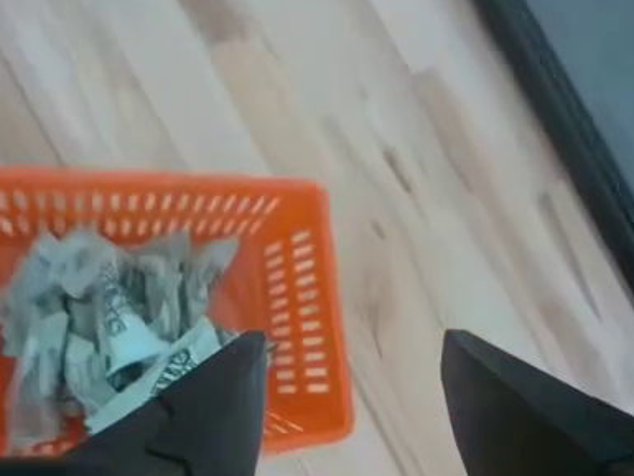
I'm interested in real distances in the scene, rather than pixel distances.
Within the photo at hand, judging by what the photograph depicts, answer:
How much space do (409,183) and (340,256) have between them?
2.89 inches

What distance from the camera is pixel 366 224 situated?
0.323 m

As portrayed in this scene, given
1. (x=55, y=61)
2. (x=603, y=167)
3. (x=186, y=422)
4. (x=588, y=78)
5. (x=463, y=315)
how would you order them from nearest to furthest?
(x=186, y=422)
(x=55, y=61)
(x=463, y=315)
(x=603, y=167)
(x=588, y=78)

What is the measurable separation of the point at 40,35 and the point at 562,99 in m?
0.349

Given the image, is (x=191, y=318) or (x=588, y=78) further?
(x=588, y=78)

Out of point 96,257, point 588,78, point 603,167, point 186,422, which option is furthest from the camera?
point 588,78

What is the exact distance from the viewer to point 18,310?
0.666 ft

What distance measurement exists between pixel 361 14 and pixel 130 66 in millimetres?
163

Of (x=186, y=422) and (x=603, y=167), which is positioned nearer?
(x=186, y=422)

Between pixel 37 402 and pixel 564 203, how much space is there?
14.46 inches

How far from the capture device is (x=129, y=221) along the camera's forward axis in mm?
239

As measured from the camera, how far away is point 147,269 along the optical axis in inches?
9.35

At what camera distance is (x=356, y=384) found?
0.292 metres

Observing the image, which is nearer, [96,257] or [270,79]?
[96,257]

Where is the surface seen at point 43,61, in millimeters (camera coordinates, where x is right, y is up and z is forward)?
(-136, 87, 265)

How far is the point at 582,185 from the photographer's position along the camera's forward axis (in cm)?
41.2

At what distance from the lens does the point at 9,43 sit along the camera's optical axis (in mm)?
259

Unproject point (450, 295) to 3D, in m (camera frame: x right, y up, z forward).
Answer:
(0.083, -0.036, 0.336)

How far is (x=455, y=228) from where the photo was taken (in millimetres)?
352

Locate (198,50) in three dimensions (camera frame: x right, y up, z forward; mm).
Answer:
(-67, 105, 304)

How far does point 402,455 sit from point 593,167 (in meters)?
0.260

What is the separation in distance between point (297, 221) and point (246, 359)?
0.170 meters

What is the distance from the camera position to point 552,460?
0.222 ft
